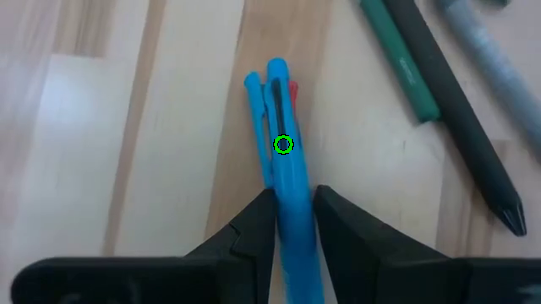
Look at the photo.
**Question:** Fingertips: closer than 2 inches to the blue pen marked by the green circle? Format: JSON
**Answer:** {"result": true}

